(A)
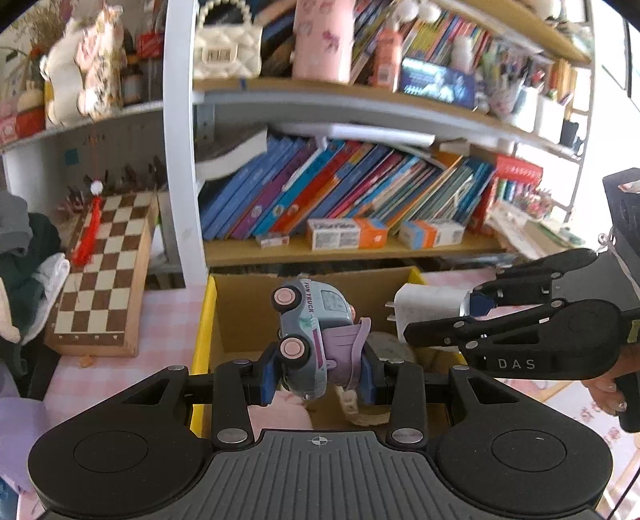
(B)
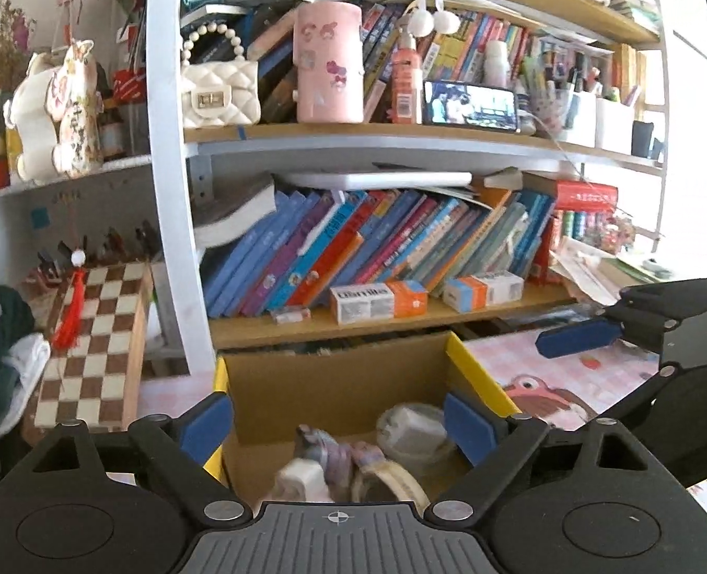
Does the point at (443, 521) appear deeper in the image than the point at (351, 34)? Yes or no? No
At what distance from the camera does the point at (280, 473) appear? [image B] 26.7 cm
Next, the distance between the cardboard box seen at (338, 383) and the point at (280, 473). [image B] 13.2 cm
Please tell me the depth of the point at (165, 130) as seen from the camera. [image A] 33.9 cm
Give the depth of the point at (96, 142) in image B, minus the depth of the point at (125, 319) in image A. 10.8 cm
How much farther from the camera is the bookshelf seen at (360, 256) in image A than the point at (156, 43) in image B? 19.7 cm
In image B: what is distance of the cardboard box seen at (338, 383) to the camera 38.5 cm
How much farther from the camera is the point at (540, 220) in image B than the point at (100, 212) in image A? 29.1 cm
